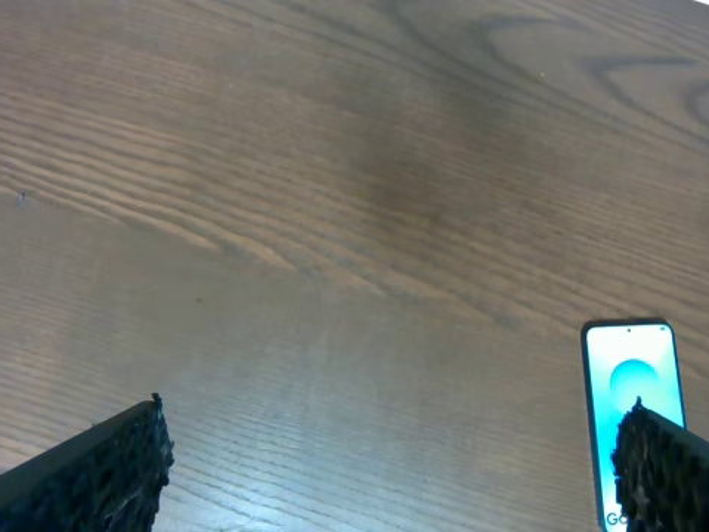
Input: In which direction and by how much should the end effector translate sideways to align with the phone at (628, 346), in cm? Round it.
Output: 18 right
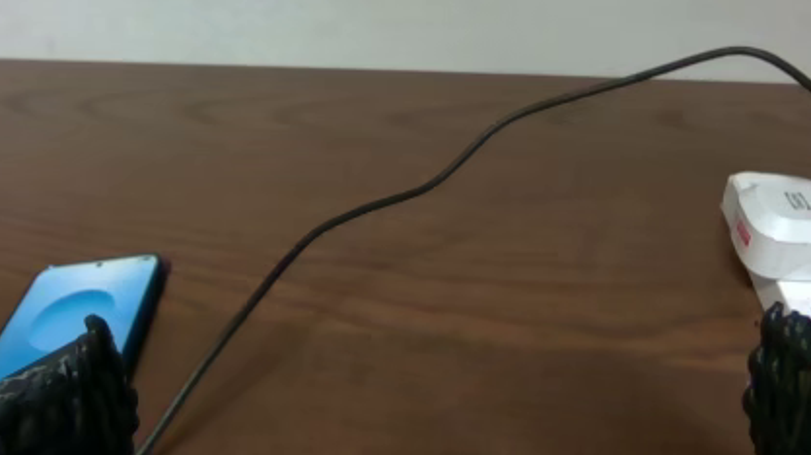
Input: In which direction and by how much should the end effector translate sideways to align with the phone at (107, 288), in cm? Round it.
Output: 18 left
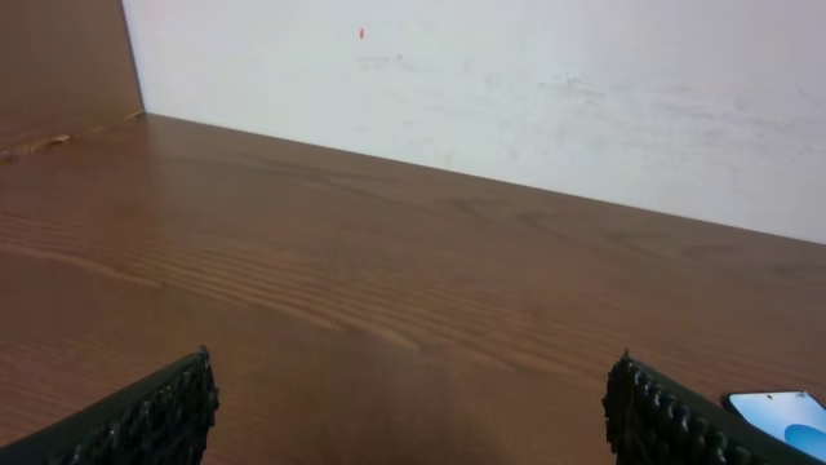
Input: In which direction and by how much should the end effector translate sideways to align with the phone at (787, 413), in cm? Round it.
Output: 27 right
